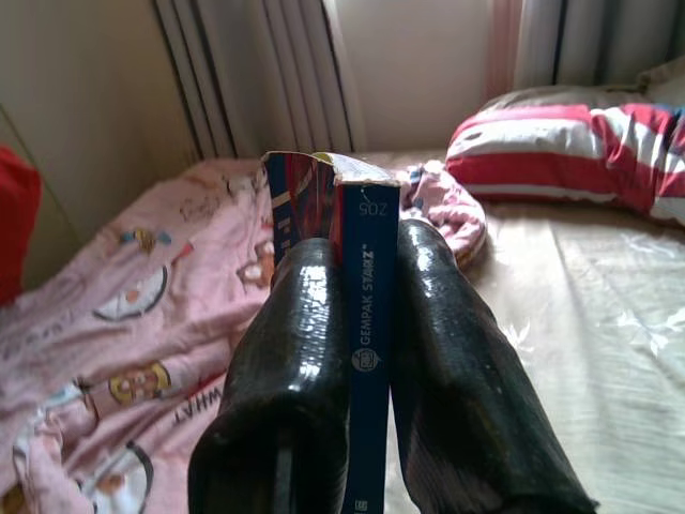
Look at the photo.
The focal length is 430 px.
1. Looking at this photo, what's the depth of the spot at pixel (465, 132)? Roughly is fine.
102cm
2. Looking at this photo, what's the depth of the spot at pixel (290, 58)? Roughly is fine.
136cm
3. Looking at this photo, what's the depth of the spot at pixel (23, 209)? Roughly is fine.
77cm
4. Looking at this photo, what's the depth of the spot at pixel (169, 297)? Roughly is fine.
83cm
